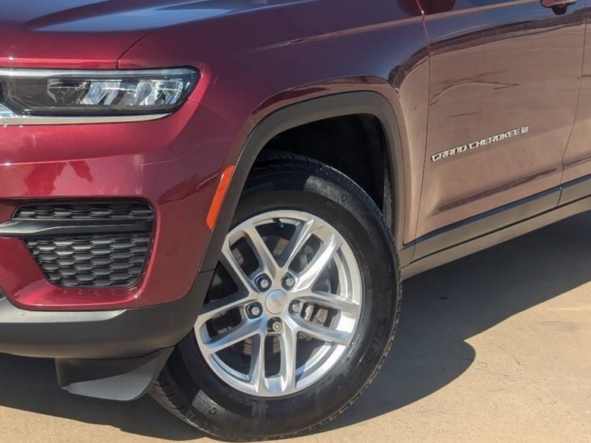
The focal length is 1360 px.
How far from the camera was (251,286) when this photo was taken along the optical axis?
12.6 ft

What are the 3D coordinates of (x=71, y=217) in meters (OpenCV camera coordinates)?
(-0.56, -0.01, 3.37)

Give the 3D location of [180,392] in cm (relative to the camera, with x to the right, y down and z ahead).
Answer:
(-32, 47, 377)

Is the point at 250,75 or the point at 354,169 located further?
the point at 354,169

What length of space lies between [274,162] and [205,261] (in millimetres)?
426

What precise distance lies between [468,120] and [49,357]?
169 centimetres

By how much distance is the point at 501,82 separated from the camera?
15.2 feet

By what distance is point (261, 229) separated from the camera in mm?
3869

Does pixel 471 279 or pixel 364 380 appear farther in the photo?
pixel 471 279

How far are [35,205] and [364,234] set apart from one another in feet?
3.47

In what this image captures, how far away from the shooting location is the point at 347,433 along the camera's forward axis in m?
4.17

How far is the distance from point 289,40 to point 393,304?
0.89 m

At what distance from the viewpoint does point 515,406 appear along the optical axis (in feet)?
14.6

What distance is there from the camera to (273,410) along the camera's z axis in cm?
395

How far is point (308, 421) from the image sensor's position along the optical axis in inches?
158

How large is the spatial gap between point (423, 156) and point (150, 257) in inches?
47.5

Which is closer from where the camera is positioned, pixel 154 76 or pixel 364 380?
pixel 154 76

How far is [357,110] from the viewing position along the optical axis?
12.9ft

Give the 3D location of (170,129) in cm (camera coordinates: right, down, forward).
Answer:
(-31, -23, 339)

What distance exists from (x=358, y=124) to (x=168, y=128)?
967 millimetres

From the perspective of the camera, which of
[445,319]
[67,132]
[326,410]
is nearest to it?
[67,132]

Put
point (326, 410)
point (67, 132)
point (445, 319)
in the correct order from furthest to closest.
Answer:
point (445, 319) > point (326, 410) > point (67, 132)

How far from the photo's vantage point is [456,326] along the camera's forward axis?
5.20 meters
